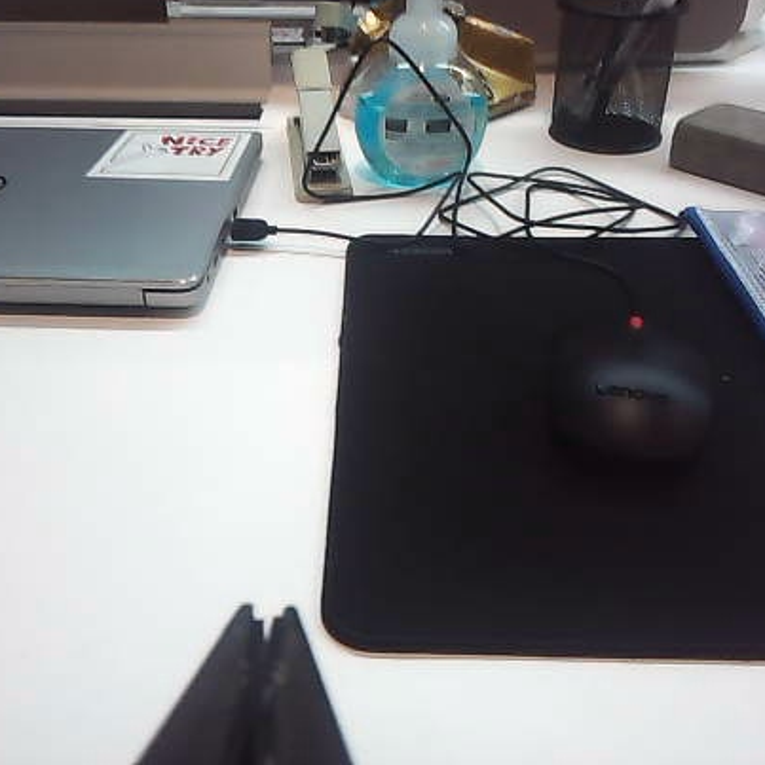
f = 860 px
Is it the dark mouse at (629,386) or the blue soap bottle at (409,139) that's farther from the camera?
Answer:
the blue soap bottle
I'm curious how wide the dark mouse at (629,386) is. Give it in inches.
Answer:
about 2.4 in
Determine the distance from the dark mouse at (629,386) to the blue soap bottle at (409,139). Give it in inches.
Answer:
about 10.9 in
